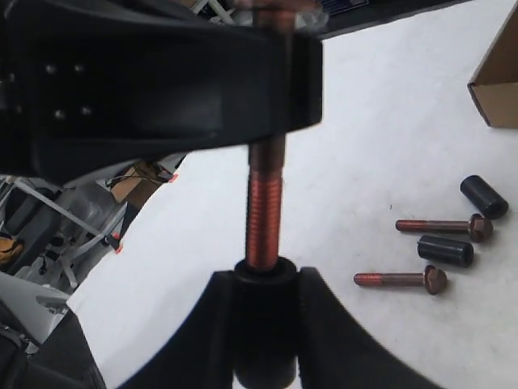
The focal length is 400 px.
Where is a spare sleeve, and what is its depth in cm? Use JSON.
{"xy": [485, 197], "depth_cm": 30.2}
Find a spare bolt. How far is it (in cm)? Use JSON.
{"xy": [441, 226], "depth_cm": 32.0}
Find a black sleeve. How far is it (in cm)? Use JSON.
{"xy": [263, 279], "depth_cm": 10.3}
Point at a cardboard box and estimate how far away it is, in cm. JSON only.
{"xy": [498, 77], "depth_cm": 33.6}
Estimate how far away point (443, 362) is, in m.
0.26
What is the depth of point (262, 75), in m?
0.09
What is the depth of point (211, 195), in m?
0.60
